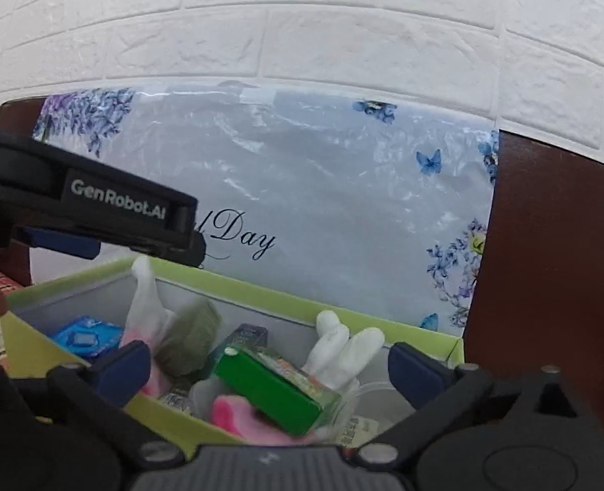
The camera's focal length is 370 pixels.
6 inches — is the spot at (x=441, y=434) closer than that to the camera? Yes
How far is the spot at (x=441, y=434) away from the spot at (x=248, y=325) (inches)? 9.6
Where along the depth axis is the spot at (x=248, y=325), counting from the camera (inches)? 11.6
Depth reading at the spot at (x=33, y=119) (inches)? 14.6
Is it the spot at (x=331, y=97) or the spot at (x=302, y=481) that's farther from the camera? spot at (x=331, y=97)
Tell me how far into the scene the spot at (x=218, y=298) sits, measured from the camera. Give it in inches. 12.0
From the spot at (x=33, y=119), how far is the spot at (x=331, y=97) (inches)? 15.0
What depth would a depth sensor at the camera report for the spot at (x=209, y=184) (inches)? 11.9
